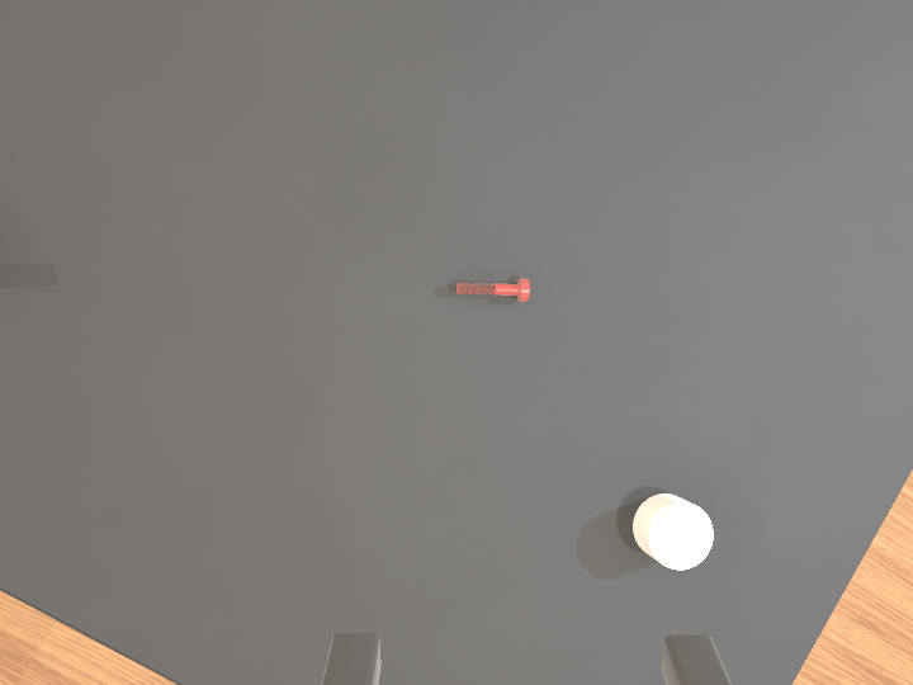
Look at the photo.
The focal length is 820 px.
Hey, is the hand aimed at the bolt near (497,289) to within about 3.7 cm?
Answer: yep
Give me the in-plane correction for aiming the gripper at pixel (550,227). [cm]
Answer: right 3.6; up 1.2
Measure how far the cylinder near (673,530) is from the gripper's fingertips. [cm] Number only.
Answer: 29.5
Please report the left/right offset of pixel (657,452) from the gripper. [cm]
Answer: right 9.3
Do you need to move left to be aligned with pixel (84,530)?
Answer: yep
